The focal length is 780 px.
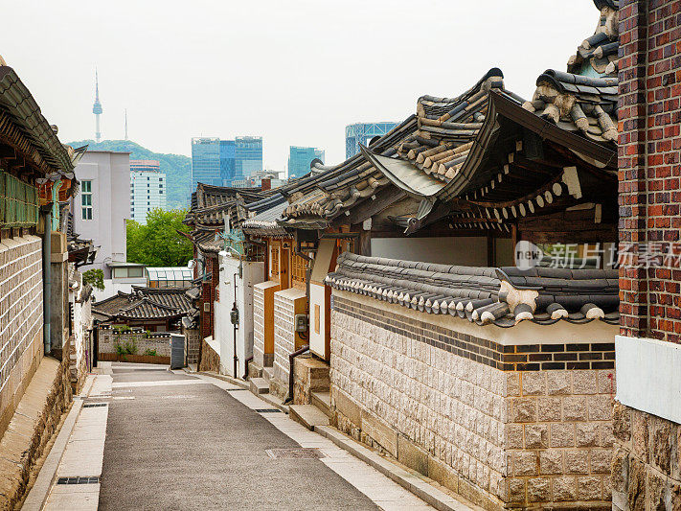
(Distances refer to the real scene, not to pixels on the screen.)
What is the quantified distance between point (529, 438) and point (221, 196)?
4154 centimetres

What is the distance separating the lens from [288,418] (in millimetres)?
19771

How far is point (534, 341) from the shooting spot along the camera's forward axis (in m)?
8.70

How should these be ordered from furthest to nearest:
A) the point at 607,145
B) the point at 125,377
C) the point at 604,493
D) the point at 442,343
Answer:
1. the point at 125,377
2. the point at 442,343
3. the point at 604,493
4. the point at 607,145

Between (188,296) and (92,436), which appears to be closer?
(92,436)

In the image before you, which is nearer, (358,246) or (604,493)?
(604,493)

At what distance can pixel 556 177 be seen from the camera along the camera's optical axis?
9099 millimetres

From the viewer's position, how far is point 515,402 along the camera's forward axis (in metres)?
8.72

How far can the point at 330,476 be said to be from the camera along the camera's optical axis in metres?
12.4

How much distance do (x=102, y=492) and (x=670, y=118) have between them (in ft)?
30.5

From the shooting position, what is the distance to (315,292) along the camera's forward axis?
19.9 metres

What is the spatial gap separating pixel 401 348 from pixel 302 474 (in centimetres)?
263

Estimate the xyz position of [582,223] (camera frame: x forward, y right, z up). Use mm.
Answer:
(10369, 3220, 420)

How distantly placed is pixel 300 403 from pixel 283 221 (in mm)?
5072

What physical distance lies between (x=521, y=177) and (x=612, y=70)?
69.9 inches

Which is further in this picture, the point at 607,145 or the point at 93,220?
the point at 93,220

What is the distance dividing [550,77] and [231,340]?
2661cm

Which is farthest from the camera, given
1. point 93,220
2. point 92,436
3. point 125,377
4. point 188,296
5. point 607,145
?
point 93,220

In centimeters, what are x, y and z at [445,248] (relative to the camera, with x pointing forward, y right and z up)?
(1576, 213, 14)

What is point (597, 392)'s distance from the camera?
349 inches

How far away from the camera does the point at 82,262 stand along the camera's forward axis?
30418 millimetres

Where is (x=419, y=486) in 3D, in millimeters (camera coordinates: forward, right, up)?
(10714, 1078, -3167)

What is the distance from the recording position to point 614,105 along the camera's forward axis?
311 inches
